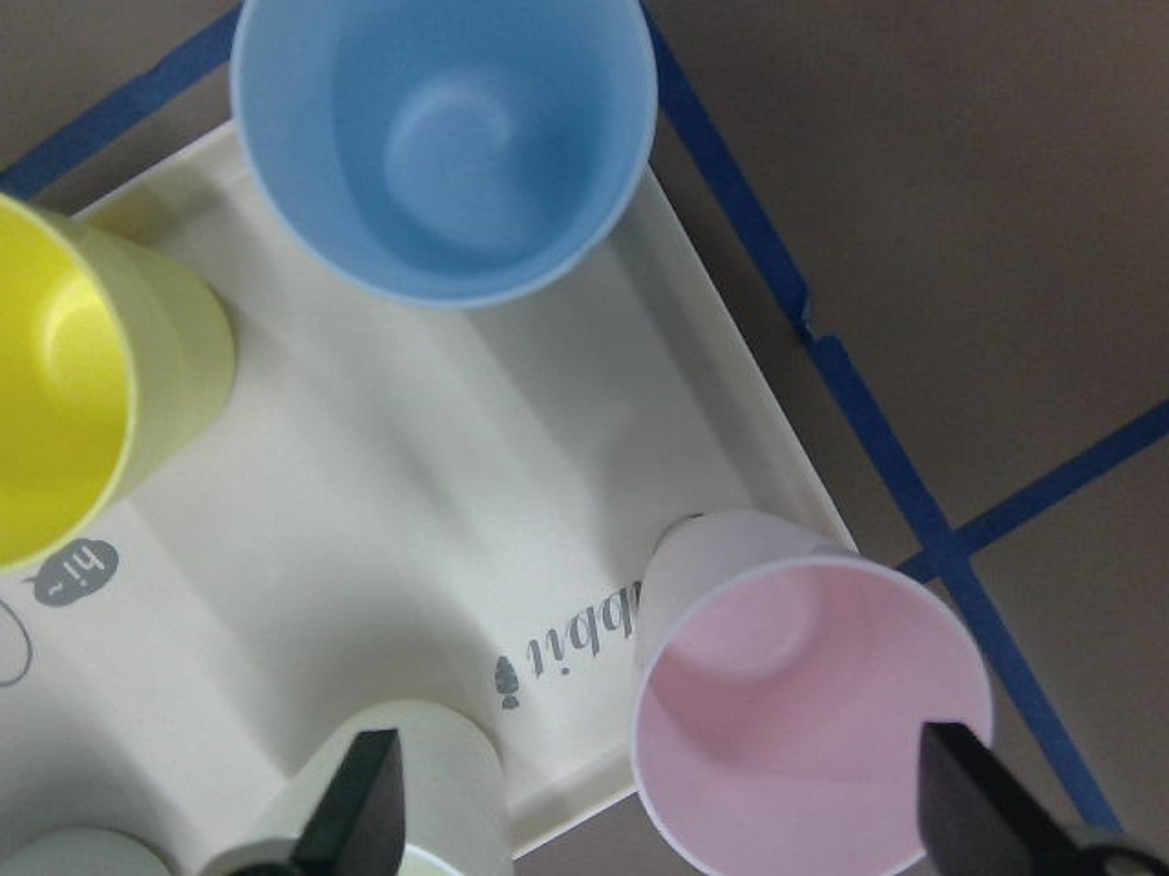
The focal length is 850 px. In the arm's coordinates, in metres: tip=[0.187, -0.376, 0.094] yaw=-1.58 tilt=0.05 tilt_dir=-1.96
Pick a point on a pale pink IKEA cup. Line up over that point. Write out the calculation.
Pale pink IKEA cup: at (797, 661)
Where the gripper would land: (646, 707)
Offset right in the image ≈ 0.054 m
Offset up in the image ≈ -0.024 m (measured in the arm's xy plane; from this camera angle, the point appears above the landing spot)
Image right, in the arm's axes = (cos(yaw), sin(yaw)) = (cos(-1.58), sin(-1.58)) = (-0.009, -1.000)
Image up, in the arm's axes = (-sin(yaw), cos(yaw)) = (1.000, -0.009)
Move = offset right * image right + offset up * image up = 0.054 * (-0.009, -1.000) + (-0.024) * (1.000, -0.009) = (-0.024, -0.054) m
Target = tip + move = (0.187, -0.376) + (-0.024, -0.054) = (0.163, -0.430) m
Distance to move = sqrt((-0.024)^2 + (-0.054)^2) = 0.059 m
Lined up before the move (within 0.02 m)? 0.059 >= 0.02, so no
